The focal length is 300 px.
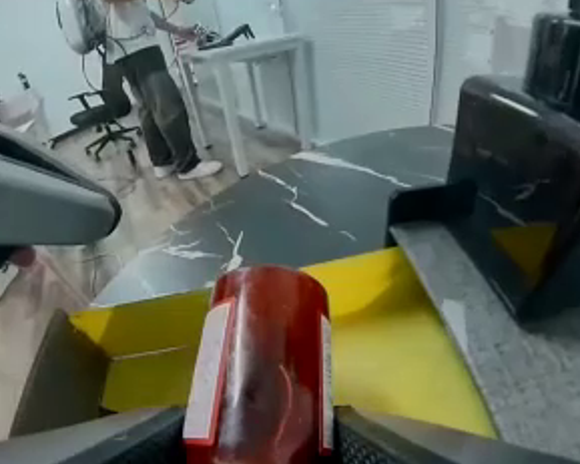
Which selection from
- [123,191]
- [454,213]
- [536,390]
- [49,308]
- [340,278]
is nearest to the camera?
[536,390]

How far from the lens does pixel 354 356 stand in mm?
150

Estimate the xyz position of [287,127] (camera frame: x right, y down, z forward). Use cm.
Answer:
(-1.0, -81.8, 231.4)

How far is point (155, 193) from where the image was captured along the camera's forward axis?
2.016 meters

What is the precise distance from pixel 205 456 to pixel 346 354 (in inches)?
3.72

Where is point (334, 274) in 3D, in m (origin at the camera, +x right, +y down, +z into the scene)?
(0.022, 0.021, 0.149)

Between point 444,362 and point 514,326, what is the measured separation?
0.059 m

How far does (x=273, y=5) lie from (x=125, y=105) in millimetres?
1699

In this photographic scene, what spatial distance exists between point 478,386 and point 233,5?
2.798 m

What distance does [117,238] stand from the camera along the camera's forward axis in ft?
5.371

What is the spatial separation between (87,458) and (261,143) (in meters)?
2.488

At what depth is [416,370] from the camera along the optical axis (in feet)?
0.456

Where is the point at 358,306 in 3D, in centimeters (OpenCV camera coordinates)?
(3.9, 4.1, 16.5)

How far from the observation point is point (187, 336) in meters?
0.161

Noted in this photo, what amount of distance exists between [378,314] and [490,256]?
0.256 feet

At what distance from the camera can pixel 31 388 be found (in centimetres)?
9.9

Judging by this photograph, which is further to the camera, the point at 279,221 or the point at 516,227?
the point at 279,221

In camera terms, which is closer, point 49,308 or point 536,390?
point 536,390

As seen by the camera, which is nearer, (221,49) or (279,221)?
(279,221)

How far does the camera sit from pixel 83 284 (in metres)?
1.336

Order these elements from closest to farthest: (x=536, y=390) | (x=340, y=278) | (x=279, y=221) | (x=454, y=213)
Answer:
1. (x=536, y=390)
2. (x=454, y=213)
3. (x=340, y=278)
4. (x=279, y=221)

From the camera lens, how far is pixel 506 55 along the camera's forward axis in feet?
1.726

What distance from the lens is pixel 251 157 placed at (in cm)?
222.8
